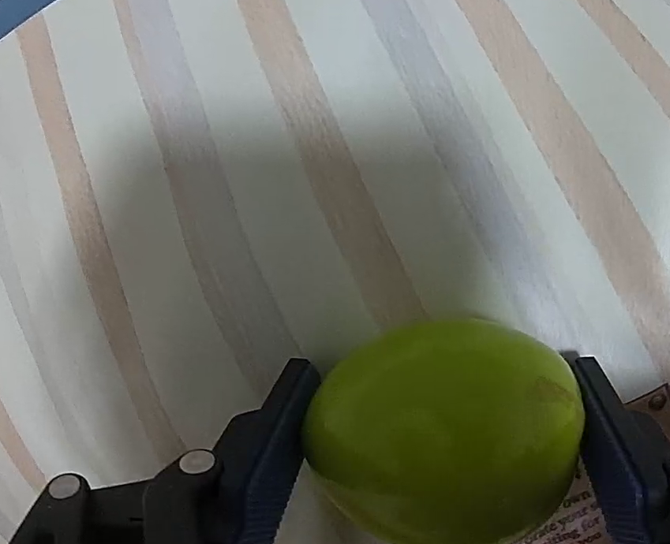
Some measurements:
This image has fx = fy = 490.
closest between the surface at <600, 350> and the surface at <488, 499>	The surface at <488, 499>
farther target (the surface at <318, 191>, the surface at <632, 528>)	The surface at <318, 191>
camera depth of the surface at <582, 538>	10.0 cm
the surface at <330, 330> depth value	11.7 cm
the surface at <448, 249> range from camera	11.1 cm
